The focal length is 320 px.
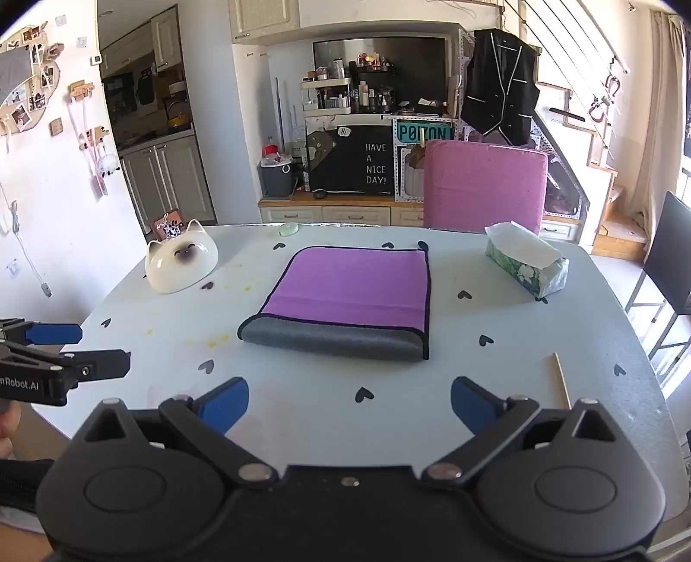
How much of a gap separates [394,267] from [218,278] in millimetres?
385

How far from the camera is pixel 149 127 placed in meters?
2.354

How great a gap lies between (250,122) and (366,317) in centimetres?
209.8

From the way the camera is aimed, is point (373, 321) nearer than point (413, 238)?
Yes

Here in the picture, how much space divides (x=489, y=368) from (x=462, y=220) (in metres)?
1.557

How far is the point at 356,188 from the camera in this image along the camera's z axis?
7.184 feet

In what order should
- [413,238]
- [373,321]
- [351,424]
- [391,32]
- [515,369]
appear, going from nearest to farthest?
[351,424]
[515,369]
[373,321]
[413,238]
[391,32]

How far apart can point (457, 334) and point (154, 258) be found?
2.046ft

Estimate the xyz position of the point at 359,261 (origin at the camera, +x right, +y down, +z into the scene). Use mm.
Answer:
(16, -82, 673)

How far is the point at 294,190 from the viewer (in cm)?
237.6

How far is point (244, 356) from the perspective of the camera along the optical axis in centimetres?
49.4

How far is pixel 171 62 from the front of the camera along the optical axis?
1.611 meters

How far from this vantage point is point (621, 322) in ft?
1.553

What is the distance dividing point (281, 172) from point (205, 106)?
0.791m

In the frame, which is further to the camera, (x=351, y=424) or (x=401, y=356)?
(x=401, y=356)

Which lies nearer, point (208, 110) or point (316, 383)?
point (316, 383)

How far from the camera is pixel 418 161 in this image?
188.9 cm

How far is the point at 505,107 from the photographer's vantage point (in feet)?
4.881

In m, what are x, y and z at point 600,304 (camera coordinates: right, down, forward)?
(0.514, 0.009, 0.522)

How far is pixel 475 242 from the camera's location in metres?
0.715

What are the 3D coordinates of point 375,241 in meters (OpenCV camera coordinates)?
(0.054, -0.139, 0.741)

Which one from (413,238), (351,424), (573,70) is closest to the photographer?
(351,424)

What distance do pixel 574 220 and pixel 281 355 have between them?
7.752ft
